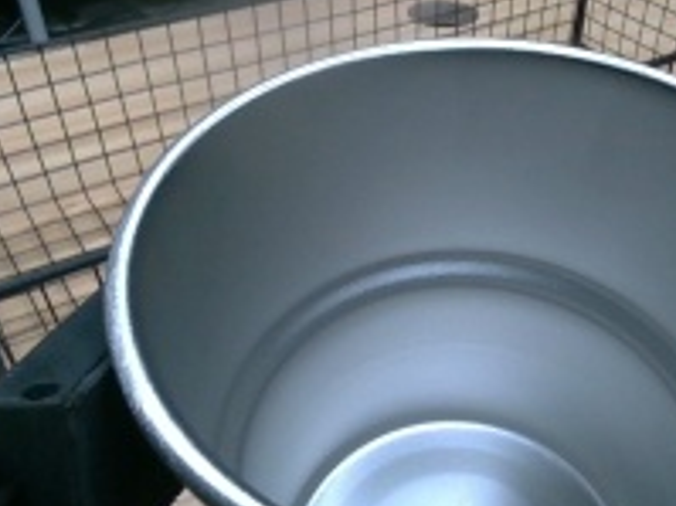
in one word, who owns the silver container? can't tell from the photo
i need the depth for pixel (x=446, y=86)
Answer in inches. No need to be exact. 4 inches
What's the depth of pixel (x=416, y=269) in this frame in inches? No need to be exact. 4 inches
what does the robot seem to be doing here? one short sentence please it seems to be reaching for or holding a silver container near a wire mesh, though it's hard to be sure.
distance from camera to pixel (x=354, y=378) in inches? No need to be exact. 4 inches
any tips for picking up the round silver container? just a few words grip the rim, keep it upright
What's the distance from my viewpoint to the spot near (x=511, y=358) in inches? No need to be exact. 5 inches
